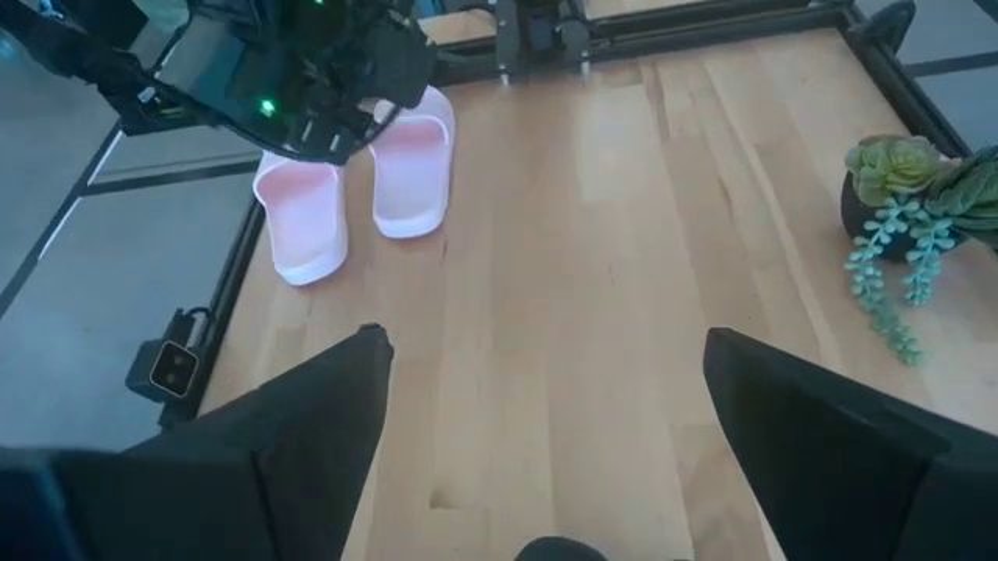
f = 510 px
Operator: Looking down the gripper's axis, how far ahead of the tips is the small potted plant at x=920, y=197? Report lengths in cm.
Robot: 28.4cm
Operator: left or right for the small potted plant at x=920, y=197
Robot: right
